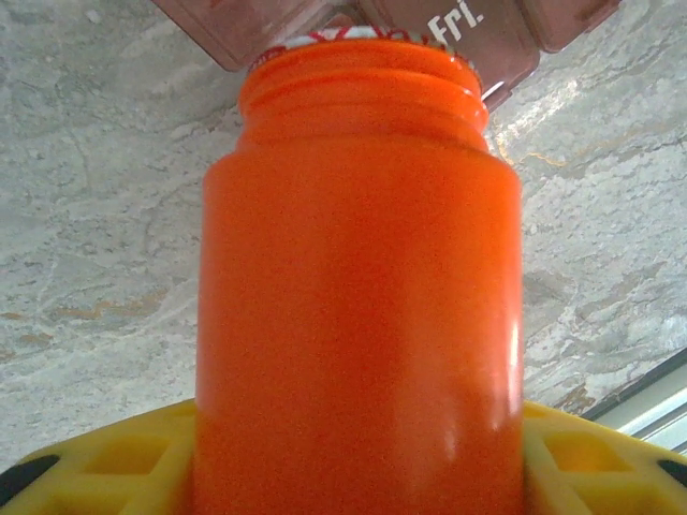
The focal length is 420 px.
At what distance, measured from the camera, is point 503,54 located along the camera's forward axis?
0.305ft

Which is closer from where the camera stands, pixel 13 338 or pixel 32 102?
pixel 32 102

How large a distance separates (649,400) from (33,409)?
0.830ft

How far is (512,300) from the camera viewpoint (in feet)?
0.206

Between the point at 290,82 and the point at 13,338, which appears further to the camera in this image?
the point at 13,338

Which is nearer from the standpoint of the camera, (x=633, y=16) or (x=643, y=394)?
(x=633, y=16)

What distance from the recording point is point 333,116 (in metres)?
0.059

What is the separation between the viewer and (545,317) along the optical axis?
0.522 feet

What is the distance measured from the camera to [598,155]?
0.436ft

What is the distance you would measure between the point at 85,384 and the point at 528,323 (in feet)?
0.519

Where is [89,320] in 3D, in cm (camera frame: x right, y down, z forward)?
(-8.0, 1.9, 12.9)

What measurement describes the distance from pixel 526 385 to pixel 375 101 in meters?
0.154

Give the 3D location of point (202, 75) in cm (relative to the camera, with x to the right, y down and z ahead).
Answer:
(-3.7, -4.6, 10.5)

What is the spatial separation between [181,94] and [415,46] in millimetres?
70

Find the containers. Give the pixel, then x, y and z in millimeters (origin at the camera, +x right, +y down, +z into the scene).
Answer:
[472, 32], at (27, -48, 90)

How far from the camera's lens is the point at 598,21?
0.094 meters

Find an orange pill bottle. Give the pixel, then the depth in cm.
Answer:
[360, 300], 5.3 cm

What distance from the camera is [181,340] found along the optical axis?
0.451 feet

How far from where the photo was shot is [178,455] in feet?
0.202
